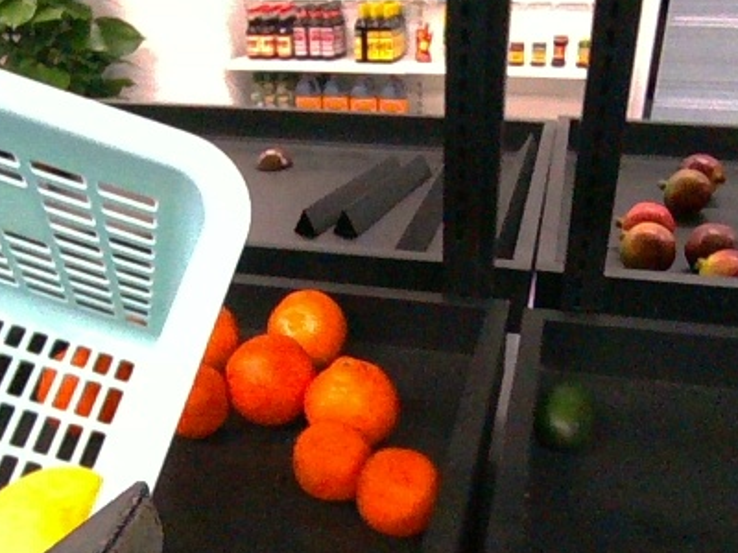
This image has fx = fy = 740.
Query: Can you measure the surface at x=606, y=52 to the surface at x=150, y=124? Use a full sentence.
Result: The surface at x=606, y=52 and the surface at x=150, y=124 are 0.580 meters apart.
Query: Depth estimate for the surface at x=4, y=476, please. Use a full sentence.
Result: The surface at x=4, y=476 lies at roughly 0.420 meters from the camera.
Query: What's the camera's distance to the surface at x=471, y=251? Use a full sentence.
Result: In this image, the depth of the surface at x=471, y=251 is roughly 0.860 meters.
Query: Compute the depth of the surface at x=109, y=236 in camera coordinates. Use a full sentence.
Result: Looking through the camera, the surface at x=109, y=236 is about 0.356 meters away.
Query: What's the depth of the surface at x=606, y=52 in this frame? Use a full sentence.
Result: The surface at x=606, y=52 sits 0.749 meters from the camera.
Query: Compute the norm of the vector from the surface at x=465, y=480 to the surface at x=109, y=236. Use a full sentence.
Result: The vector from the surface at x=465, y=480 to the surface at x=109, y=236 has a length of 0.335 meters.
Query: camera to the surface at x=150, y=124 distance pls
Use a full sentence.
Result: The scene depth at the surface at x=150, y=124 is 0.297 meters.
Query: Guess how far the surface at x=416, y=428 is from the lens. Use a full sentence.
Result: Seen from the camera, the surface at x=416, y=428 lies at a depth of 0.741 meters.
